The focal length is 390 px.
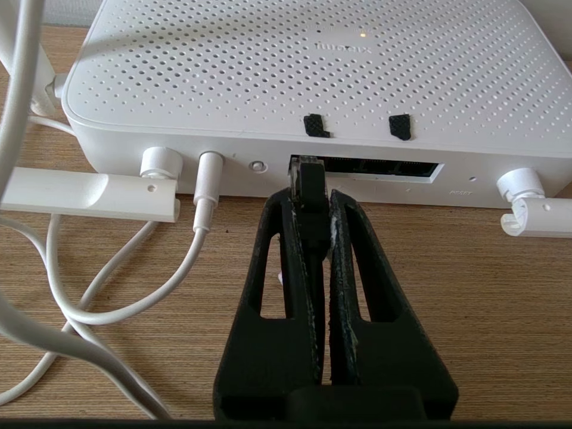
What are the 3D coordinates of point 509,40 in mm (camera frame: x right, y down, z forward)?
(100, -78, 175)

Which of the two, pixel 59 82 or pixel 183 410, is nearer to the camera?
pixel 183 410

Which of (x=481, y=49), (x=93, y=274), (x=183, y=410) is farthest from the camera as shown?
(x=481, y=49)

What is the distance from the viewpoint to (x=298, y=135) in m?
0.13

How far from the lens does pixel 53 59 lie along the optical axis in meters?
0.19

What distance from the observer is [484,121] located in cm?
14.3

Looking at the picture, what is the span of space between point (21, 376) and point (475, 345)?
14.1cm

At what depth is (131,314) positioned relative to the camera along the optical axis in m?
0.10

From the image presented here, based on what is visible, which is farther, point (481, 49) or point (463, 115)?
point (481, 49)

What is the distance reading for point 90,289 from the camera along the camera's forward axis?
125 mm

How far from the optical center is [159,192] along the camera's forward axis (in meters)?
0.12

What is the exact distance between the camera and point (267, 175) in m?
0.14

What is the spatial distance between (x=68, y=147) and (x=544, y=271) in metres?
0.20

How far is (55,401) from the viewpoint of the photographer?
0.11 metres

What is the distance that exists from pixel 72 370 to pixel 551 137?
0.18 metres

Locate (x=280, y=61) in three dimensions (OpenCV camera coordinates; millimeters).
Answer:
(-2, -59, 150)

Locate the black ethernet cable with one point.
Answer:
(307, 179)

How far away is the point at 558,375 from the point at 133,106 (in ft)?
0.54
